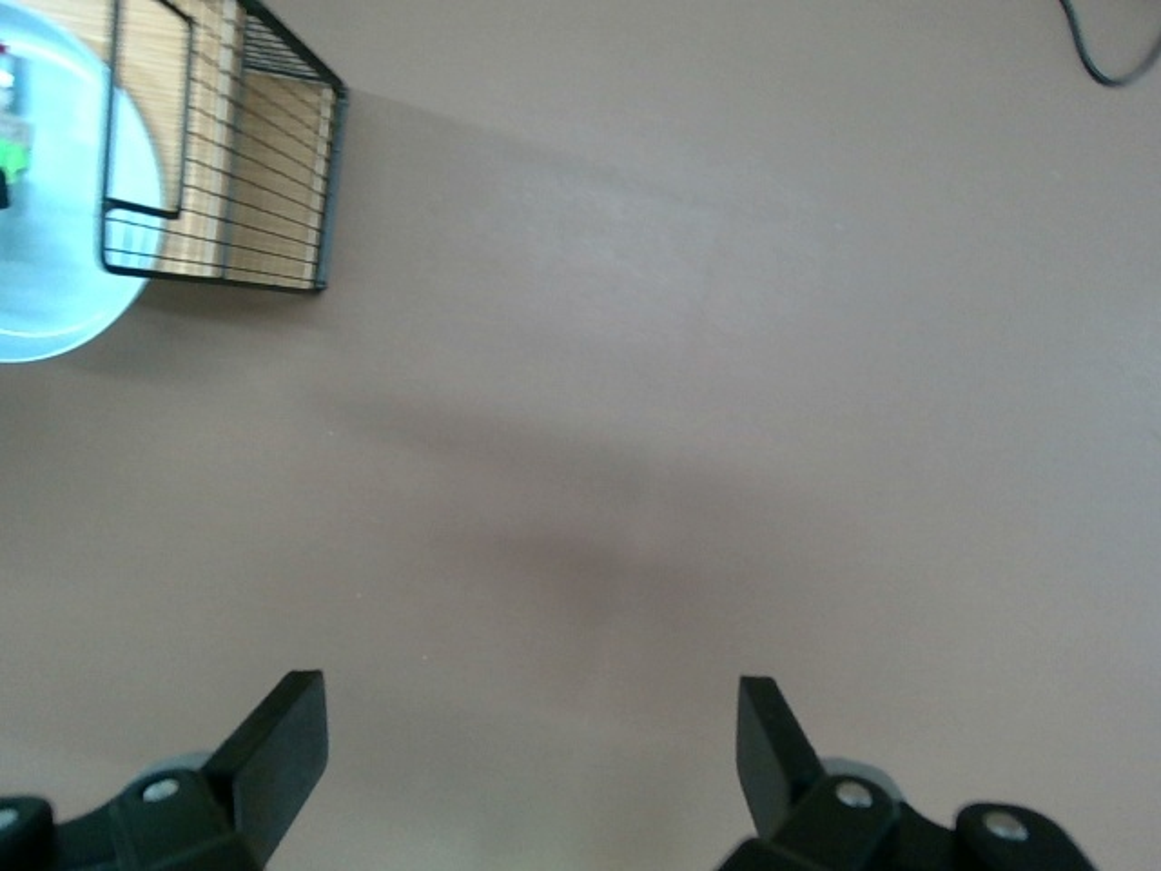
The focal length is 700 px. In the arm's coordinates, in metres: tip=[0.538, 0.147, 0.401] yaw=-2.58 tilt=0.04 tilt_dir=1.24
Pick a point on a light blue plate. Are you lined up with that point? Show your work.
Light blue plate: at (58, 298)
Where the gripper would land: (582, 441)
Gap right in the image: about -0.289 m
Gap up in the image: about 0.110 m
Image right, in the arm's axes = (cos(yaw), sin(yaw)) = (cos(-2.58), sin(-2.58)) = (-0.846, -0.533)
Image up, in the arm's axes = (-sin(yaw), cos(yaw)) = (0.533, -0.846)
Move = gap right * image right + gap up * image up = -0.289 * (-0.846, -0.533) + 0.110 * (0.533, -0.846) = (0.303, 0.061) m
Goal = tip + move = (0.538, 0.147) + (0.303, 0.061) = (0.841, 0.208) m
Length of the move = sqrt(0.303^2 + 0.061^2) = 0.309 m
Lined up (within 0.02 m)? 0.309 >= 0.02, so no
